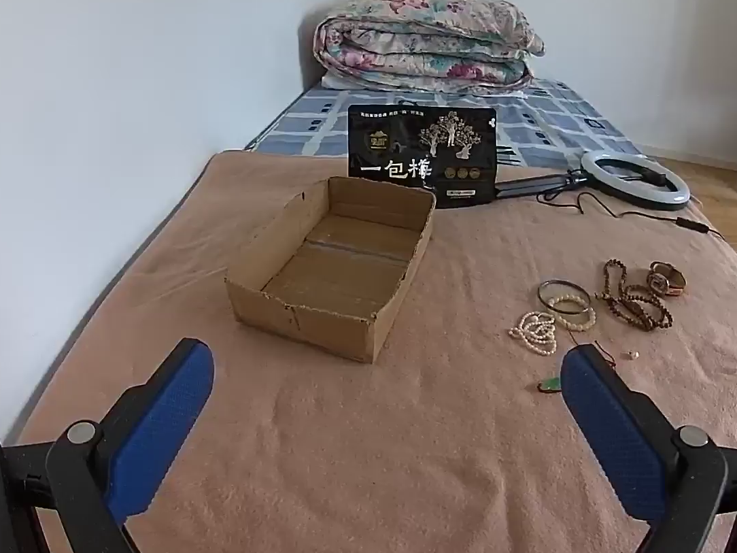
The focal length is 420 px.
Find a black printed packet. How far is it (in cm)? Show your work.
Position in the image: (423, 152)
Edges: (347, 153), (497, 157)
Size in pixels = sqrt((497 - 347)^2 + (157 - 153)^2) = 150 px
Physical size: about 23.2 cm
Distance from the camera = focal length * physical size / size in pixels = 420 * 23.2 / 150 = 65.0 cm
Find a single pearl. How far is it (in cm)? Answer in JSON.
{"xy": [632, 355], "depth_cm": 37.8}
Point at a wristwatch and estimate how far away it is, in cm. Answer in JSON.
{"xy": [666, 279], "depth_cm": 45.9}
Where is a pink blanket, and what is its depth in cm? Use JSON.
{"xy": [417, 443], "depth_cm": 31.4}
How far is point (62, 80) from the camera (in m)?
0.352
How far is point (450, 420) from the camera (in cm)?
33.1
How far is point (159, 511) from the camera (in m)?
0.236
